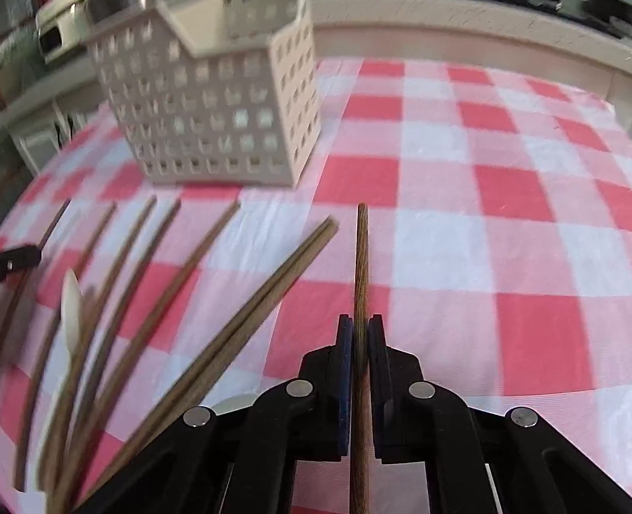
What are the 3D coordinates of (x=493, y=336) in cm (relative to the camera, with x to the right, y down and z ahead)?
(8.6, 4.0, 14.1)

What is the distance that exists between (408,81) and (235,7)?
22.0 centimetres

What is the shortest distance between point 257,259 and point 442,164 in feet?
0.494

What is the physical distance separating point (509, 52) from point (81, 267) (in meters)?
0.537

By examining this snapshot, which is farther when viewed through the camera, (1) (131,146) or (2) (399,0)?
(2) (399,0)

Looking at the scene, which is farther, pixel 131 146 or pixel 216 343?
pixel 131 146

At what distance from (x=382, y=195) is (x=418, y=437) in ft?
0.564

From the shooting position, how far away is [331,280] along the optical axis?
17.7 centimetres

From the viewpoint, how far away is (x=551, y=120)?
0.841 feet

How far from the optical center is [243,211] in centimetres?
22.1

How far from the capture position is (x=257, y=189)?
0.232 meters

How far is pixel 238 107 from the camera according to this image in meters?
0.179

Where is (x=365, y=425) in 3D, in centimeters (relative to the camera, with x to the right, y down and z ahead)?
(1.7, 6.3, 11.0)

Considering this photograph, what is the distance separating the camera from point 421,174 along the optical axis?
221 mm

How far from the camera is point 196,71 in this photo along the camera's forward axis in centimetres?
16.2

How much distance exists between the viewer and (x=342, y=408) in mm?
71
